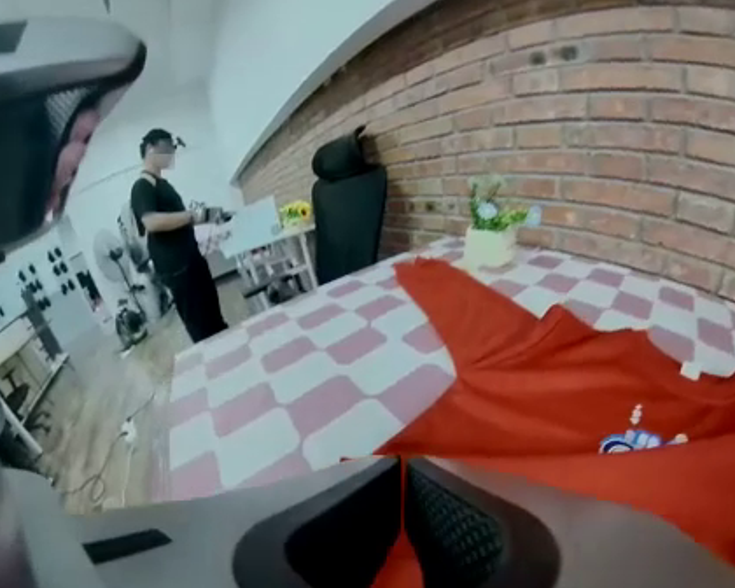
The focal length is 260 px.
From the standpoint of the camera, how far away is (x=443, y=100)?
0.655 meters

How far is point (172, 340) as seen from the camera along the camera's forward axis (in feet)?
7.976

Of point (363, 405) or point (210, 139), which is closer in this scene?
point (363, 405)

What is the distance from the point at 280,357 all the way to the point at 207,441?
15.6cm

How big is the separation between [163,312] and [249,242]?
2631mm

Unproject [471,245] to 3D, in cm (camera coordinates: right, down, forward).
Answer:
(22.2, -10.8, 54.1)

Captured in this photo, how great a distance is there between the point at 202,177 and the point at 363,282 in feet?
13.612

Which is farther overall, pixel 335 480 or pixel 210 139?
pixel 210 139

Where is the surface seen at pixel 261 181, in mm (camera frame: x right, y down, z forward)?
(-1083, -1149, 2587)

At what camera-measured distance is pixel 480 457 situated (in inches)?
6.75

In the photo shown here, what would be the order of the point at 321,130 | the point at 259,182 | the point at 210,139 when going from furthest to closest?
the point at 210,139 > the point at 259,182 > the point at 321,130

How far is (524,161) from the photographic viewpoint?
53.7 cm

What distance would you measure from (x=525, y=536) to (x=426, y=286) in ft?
1.494

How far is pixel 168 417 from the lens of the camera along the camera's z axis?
31.2 centimetres

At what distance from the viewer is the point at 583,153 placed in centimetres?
41.3

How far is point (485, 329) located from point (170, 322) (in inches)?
143.40

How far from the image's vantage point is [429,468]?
0.086 meters

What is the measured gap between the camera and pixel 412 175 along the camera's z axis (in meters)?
0.878

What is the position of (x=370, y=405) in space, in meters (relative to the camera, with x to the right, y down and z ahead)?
(0.001, 0.118, 0.266)

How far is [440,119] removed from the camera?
0.692m

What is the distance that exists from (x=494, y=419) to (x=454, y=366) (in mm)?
89

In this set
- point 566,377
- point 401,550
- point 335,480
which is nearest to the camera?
point 335,480

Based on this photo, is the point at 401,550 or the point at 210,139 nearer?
the point at 401,550
